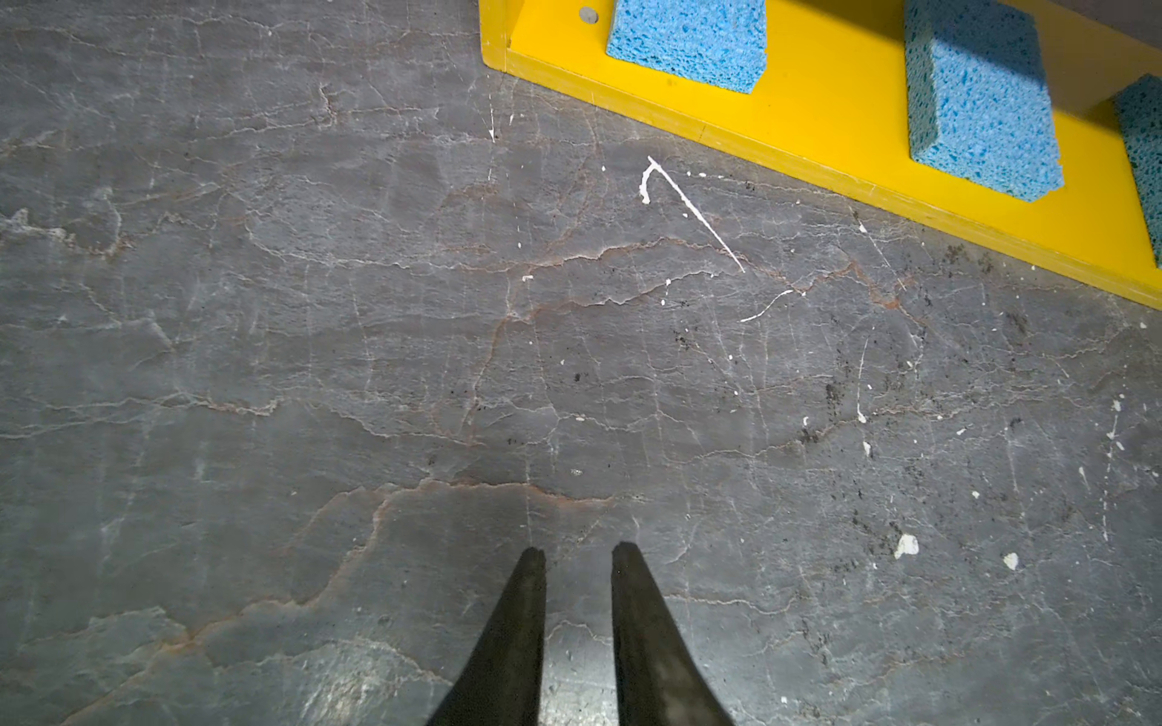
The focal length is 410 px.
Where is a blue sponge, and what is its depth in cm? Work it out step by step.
Pixel: (692, 39)
Opposite edges: (607, 46), (766, 46)
Size in pixels = 766 − 607 = 159 px
Real size ≈ 7.8 cm
Distance = focal length × real size ÷ size in pixels = 410 × 7.8 ÷ 159 = 20.1 cm
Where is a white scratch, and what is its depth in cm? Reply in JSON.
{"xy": [655, 164], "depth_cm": 20.0}
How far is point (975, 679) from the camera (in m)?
0.159
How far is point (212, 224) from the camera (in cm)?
15.6
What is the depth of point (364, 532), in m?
0.137
